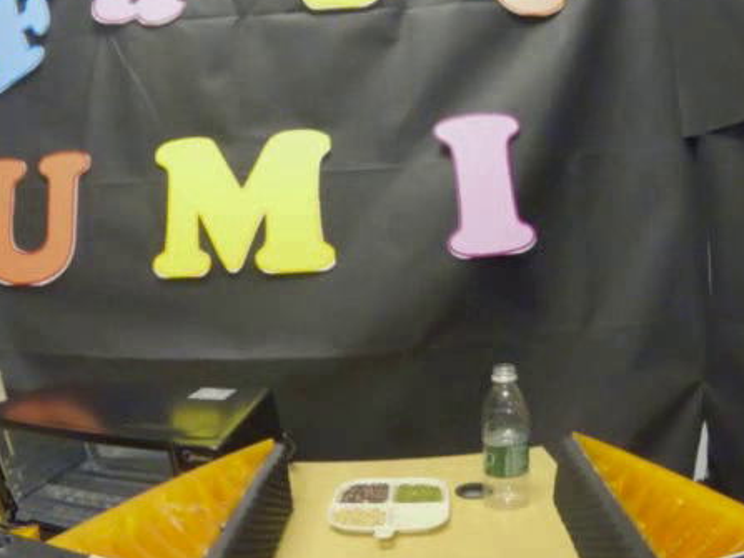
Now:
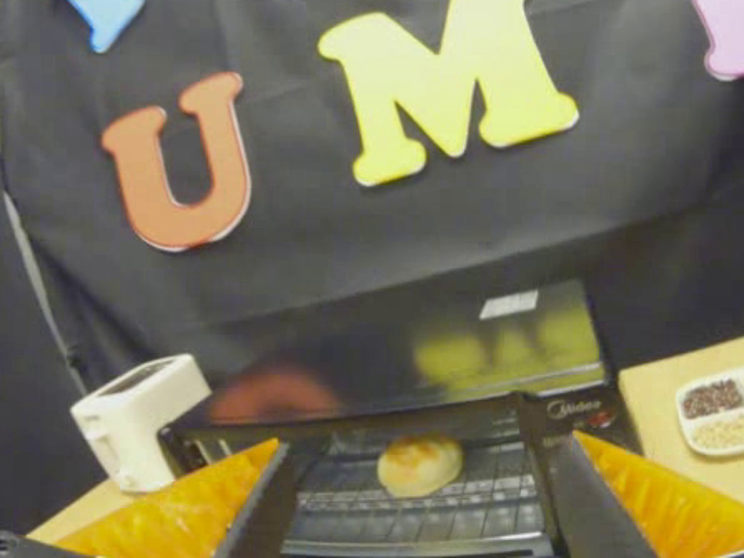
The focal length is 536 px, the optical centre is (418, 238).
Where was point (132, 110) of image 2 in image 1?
[1, 157]
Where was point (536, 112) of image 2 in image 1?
[302, 253]
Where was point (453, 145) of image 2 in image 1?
[232, 263]
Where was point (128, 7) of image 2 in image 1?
[27, 63]
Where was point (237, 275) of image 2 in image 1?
[47, 317]
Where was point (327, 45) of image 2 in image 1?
[161, 154]
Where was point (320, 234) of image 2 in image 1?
[117, 303]
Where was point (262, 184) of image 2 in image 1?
[82, 252]
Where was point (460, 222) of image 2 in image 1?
[224, 323]
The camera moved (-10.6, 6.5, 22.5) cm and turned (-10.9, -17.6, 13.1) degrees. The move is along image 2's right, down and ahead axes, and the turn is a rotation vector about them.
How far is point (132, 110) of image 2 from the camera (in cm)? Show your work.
In image 1: (1, 157)
Lens distortion: too large to triangulate
Depth ~ 90.3 cm
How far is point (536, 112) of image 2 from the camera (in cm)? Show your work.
In image 1: (302, 253)
Lens distortion: too large to triangulate
Depth ~ 78.6 cm
